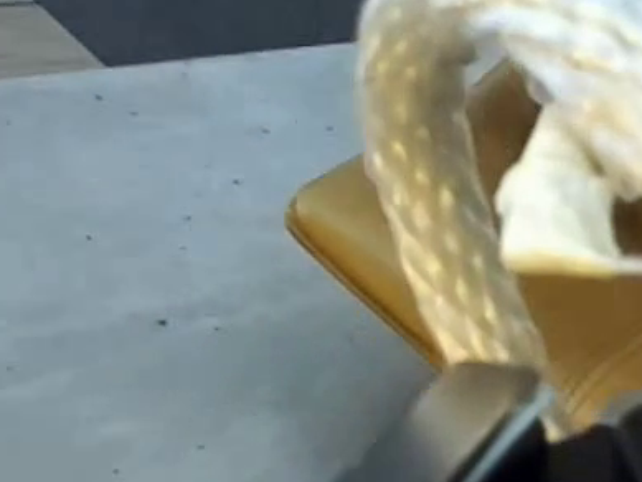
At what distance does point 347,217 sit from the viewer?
592 millimetres

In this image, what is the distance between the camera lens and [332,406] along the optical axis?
2.377 ft

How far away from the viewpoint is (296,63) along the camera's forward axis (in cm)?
101.1

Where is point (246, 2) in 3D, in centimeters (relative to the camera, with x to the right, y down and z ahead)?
(-10.6, -36.5, 193.1)

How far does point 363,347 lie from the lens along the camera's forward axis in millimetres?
771

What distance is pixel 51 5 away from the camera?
2.219 meters

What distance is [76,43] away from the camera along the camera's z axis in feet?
7.158

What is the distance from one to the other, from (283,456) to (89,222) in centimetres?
19.8

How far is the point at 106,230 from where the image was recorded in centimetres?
77.7

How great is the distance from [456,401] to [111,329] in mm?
595

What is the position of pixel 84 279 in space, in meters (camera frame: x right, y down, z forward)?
(-0.128, 0.022, 0.739)

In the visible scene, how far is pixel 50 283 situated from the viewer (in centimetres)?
72.9

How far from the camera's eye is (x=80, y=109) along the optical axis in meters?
0.865

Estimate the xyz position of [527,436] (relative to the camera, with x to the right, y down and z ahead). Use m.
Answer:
(0.022, 0.021, 0.128)
